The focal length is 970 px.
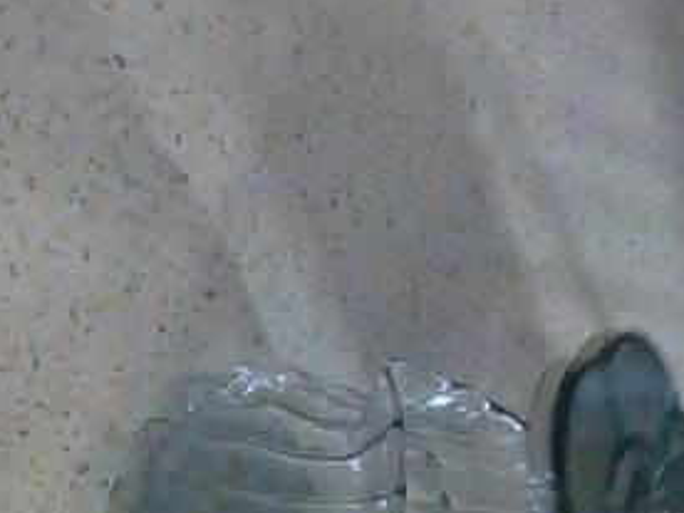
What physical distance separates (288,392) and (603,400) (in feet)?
0.422

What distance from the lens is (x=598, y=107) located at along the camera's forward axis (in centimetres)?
52.5

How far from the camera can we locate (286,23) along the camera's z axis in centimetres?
34.6

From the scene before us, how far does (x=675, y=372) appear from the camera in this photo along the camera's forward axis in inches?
21.57

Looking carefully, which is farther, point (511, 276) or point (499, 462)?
point (511, 276)

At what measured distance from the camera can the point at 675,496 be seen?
18.7 cm

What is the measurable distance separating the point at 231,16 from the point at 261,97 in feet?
0.093

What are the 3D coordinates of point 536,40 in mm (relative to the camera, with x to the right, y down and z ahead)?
(91, -102, 484)

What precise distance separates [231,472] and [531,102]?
11.54 inches

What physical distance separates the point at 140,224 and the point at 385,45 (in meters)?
0.151

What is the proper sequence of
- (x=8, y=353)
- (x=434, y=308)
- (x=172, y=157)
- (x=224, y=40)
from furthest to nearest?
(x=434, y=308), (x=224, y=40), (x=172, y=157), (x=8, y=353)

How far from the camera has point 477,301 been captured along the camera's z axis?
16.14 inches

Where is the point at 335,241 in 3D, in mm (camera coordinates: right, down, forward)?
(-3, -5, 346)

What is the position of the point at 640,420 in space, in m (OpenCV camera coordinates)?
(0.062, 0.035, 0.209)

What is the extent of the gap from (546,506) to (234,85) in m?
0.184

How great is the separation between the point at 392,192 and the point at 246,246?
84mm

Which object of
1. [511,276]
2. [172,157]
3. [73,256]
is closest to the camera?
[73,256]

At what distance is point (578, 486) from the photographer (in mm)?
186

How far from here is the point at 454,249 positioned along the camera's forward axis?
0.403 metres

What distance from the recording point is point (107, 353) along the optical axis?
264 millimetres

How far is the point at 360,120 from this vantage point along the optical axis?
0.369 m

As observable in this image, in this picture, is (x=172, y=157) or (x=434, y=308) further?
(x=434, y=308)

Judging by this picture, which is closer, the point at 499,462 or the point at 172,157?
the point at 499,462
